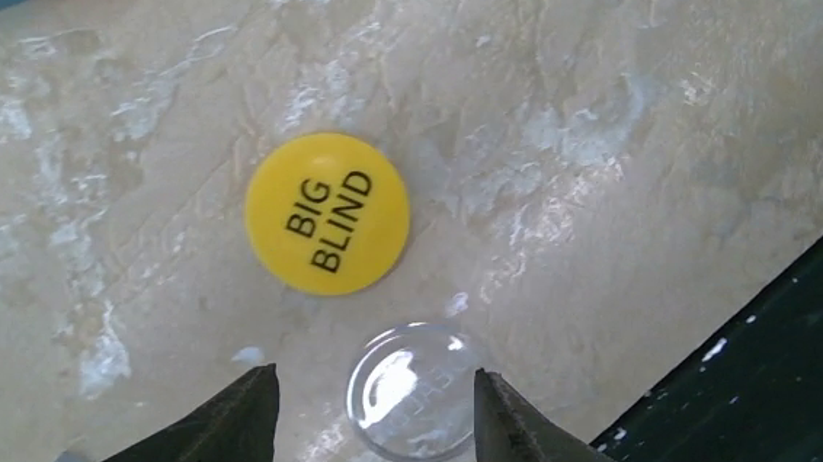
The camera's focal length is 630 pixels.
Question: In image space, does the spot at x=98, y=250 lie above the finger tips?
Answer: Yes.

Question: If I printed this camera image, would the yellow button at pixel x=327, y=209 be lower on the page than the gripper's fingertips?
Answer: No.

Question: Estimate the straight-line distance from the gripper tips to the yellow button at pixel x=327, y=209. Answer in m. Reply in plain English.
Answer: The distance separating the yellow button at pixel x=327, y=209 from the fingertips is 0.064m.

